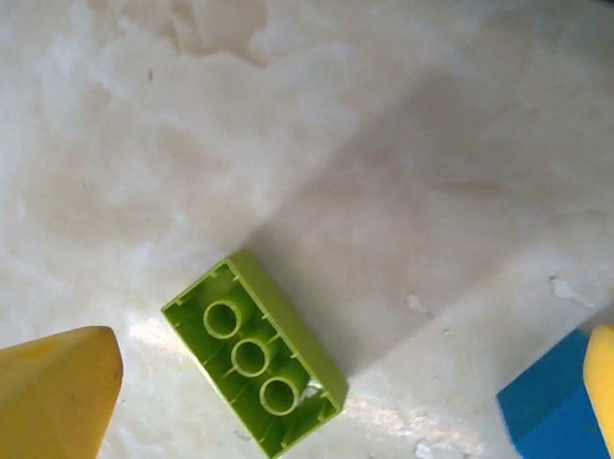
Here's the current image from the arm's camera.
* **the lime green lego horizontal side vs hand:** left
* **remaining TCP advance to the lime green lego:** 5.7 cm
